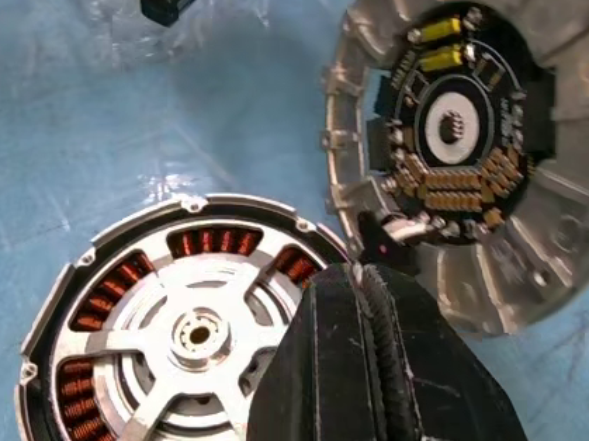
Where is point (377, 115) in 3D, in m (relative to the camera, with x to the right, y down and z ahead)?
(0.021, -0.027, 0.143)

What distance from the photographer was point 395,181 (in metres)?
0.14

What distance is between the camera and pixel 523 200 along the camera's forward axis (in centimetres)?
10.9

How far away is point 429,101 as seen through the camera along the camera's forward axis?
130 millimetres

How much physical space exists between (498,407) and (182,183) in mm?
169

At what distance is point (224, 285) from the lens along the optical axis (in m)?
0.15

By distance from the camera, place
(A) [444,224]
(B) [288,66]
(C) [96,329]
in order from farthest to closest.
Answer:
1. (B) [288,66]
2. (C) [96,329]
3. (A) [444,224]

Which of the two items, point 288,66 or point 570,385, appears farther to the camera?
point 288,66

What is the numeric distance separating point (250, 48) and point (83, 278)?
14.9cm

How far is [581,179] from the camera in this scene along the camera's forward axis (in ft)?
0.32

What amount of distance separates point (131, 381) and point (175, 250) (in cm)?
3.9

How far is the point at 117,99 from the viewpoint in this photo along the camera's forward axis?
0.25 m

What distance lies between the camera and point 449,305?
12.5 cm

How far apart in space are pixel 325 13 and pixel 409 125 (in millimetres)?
160

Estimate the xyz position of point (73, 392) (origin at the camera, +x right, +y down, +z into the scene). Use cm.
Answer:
(-5.5, 4.3, 13.9)

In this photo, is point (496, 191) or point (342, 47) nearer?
point (496, 191)

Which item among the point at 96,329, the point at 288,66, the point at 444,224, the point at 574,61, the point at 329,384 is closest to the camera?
the point at 329,384

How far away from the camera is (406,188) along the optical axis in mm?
137

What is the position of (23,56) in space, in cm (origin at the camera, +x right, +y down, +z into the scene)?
(-13.1, -7.9, 26.8)

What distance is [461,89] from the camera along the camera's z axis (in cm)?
12.1

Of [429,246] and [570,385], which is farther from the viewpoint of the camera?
[570,385]

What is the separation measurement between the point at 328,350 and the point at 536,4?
0.08 meters

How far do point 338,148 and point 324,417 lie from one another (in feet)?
0.33
